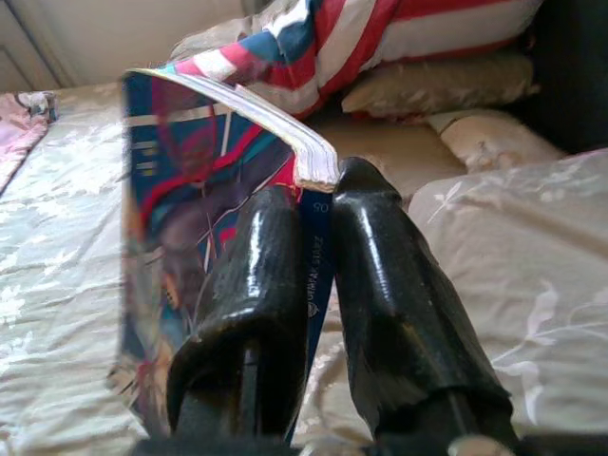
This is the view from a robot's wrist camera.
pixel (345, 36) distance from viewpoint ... 73.5 centimetres.
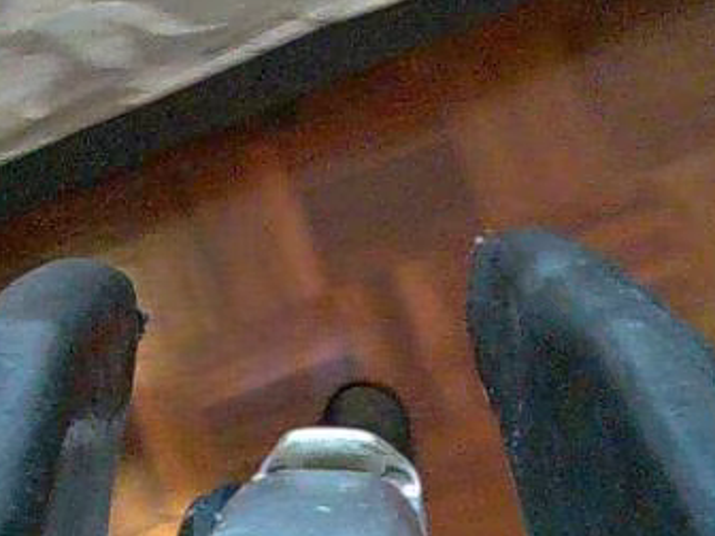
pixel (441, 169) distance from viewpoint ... 70.7 centimetres.
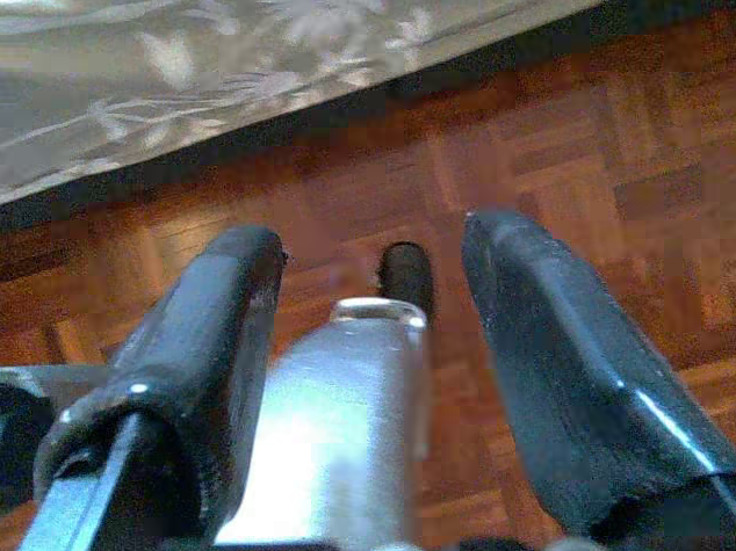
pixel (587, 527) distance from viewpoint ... 6.1 centimetres.
